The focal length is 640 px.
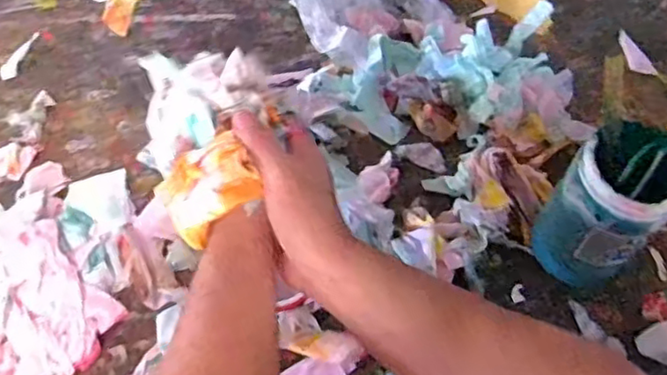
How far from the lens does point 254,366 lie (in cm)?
45.0

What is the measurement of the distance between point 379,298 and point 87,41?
55.5 cm

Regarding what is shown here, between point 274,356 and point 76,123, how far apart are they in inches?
16.45

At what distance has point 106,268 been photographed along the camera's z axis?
25.14 inches

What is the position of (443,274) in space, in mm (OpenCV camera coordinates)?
(110, 85, 639)

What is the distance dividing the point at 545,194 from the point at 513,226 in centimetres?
6.0

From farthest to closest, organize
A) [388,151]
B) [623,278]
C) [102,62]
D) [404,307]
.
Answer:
[102,62] > [388,151] > [623,278] > [404,307]

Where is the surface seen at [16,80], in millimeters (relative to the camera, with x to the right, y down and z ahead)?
(-380, -130, 778)

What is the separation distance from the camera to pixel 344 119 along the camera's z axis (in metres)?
0.740

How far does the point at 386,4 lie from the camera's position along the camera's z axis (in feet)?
2.754

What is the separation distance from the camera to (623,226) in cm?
53.2

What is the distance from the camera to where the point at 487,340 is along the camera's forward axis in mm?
440

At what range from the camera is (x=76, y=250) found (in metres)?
0.632

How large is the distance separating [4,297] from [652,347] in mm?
613

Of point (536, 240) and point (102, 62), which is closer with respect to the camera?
point (536, 240)

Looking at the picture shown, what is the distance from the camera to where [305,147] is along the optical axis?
20.39 inches

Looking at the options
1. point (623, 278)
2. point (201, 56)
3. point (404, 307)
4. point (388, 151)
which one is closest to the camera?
point (404, 307)

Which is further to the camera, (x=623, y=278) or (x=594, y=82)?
(x=594, y=82)

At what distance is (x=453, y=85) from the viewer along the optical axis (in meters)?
0.739

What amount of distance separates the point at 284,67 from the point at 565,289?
412 mm

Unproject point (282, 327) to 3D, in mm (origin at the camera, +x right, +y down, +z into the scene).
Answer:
(-46, 129, 611)

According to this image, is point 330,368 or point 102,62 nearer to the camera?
point 330,368

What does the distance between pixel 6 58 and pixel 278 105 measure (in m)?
0.440
